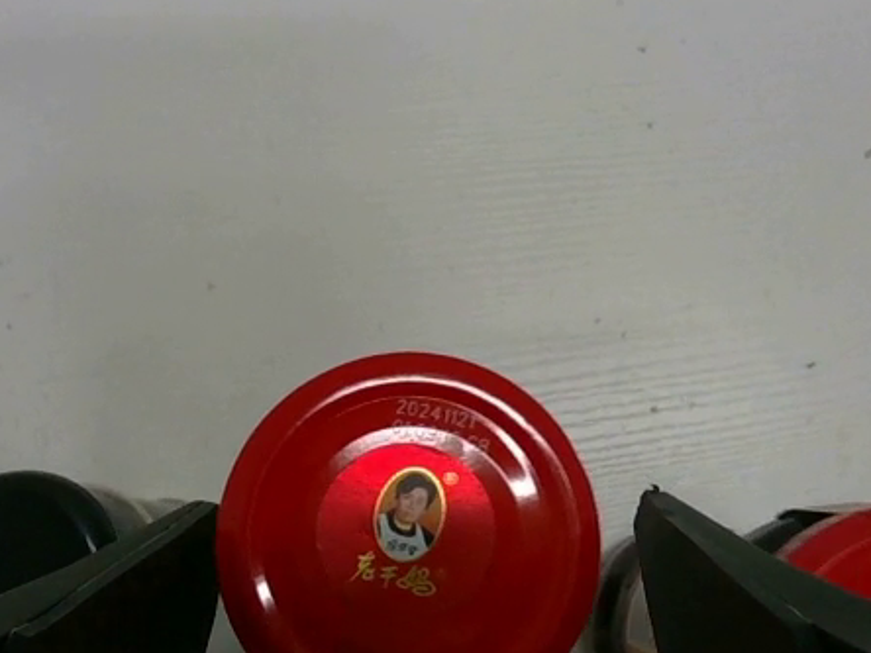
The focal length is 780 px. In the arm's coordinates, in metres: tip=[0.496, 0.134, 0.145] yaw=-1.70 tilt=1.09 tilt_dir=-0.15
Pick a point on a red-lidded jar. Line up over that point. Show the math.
Red-lidded jar: at (409, 538)
Where the gripper would land: (428, 516)
Error right in the picture ≈ -0.002 m
Error up in the picture ≈ -0.006 m
Picture right, in the arm's axes = (cos(yaw), sin(yaw)) = (cos(-1.70), sin(-1.70)) = (-0.129, -0.992)
Picture up, in the arm's axes = (-sin(yaw), cos(yaw)) = (0.992, -0.129)
Move = error right · picture right + error up · picture up = -0.002 · (-0.129, -0.992) + (-0.006) · (0.992, -0.129) = (-0.006, 0.003) m
New position = tip + move = (0.496, 0.134) + (-0.006, 0.003) = (0.490, 0.137) m
Length of the move = √((-0.006)² + 0.003²) = 0.007 m
Lined up before the move (within 0.02 m)? 0.007 < 0.02, so yes
